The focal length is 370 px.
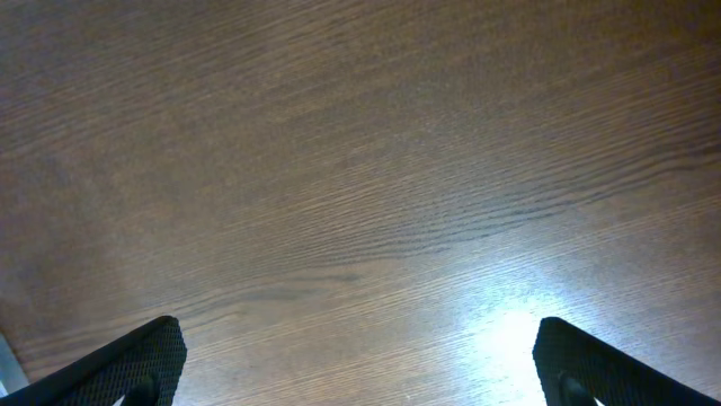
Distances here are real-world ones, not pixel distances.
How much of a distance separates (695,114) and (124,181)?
1.407ft

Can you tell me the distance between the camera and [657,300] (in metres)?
0.289

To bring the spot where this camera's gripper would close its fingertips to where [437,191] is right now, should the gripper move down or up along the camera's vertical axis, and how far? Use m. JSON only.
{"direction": "up", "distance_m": 0.043}

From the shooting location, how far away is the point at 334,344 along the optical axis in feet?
0.995

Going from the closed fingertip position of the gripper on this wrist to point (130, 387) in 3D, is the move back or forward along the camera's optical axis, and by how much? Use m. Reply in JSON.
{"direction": "back", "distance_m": 0.020}

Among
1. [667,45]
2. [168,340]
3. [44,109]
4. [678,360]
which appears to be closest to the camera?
[168,340]

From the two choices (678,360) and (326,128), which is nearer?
(326,128)

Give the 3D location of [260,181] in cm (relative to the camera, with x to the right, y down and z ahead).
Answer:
(-7.4, -1.6, 28.0)

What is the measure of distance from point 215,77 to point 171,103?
3.9 cm

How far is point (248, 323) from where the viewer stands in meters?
0.302

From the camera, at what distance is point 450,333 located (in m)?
0.298

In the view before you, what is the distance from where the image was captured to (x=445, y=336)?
0.981ft

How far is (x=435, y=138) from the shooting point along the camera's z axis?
0.886 feet

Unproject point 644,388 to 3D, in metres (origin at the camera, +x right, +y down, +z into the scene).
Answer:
(0.048, 0.031, 0.060)

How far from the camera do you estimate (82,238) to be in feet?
0.960

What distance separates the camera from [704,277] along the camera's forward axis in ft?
0.931

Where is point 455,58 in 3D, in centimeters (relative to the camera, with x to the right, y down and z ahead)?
(7.0, -10.2, 25.9)

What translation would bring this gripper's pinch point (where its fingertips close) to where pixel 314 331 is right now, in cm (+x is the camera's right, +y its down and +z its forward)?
(-3.5, 7.2, 20.7)

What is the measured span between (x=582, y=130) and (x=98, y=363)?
30.3cm

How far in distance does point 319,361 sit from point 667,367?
288 millimetres

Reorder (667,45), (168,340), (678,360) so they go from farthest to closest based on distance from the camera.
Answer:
(678,360) → (667,45) → (168,340)

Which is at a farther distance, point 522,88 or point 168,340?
point 522,88

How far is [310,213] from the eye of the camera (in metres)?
0.283

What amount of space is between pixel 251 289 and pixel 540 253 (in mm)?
231

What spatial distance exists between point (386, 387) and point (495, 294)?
0.395 feet

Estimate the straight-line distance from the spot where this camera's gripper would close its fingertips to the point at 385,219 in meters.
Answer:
0.190
